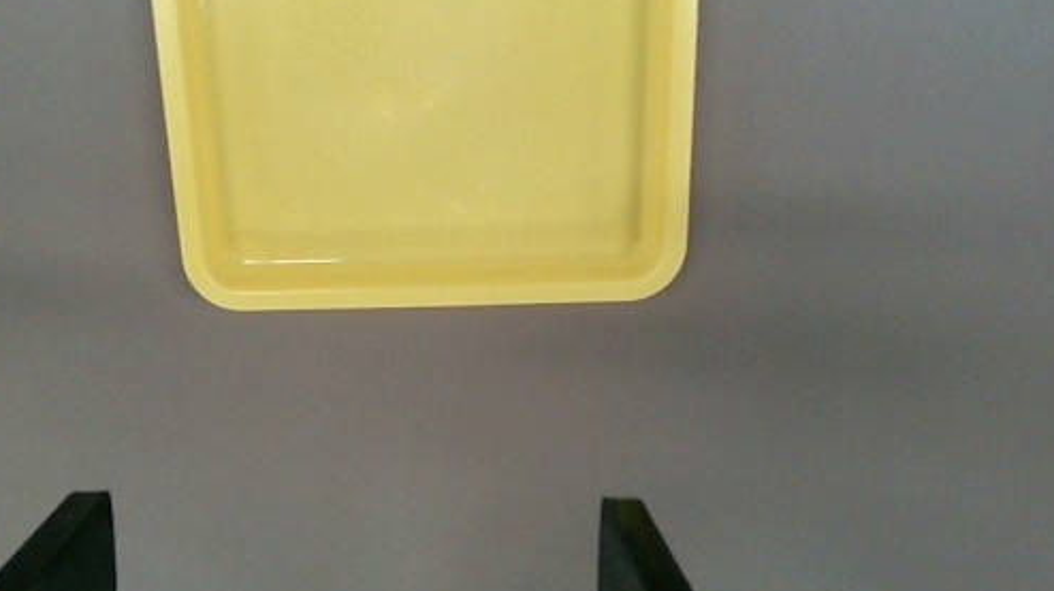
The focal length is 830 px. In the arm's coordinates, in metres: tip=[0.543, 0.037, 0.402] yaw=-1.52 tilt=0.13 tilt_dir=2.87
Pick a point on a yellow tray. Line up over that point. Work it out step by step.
Yellow tray: at (427, 84)
Where the gripper would land: (423, 165)
Gap right in the image ≈ 0.004 m
Gap up in the image ≈ 0.054 m
Image right, in the arm's axes = (cos(yaw), sin(yaw)) = (cos(-1.52), sin(-1.52)) = (0.051, -0.999)
Image up, in the arm's axes = (-sin(yaw), cos(yaw)) = (0.999, 0.051)
Move = gap right × image right + gap up × image up = 0.004 × (0.051, -0.999) + 0.054 × (0.999, 0.051) = (0.054, -0.001) m
Target = tip + move = (0.543, 0.037) + (0.054, -0.001) = (0.597, 0.036) m
Length of the move = √(0.054² + (-0.001)²) = 0.054 m
Lined up before moving (within 0.02 m)? 0.054 ≥ 0.02, so no
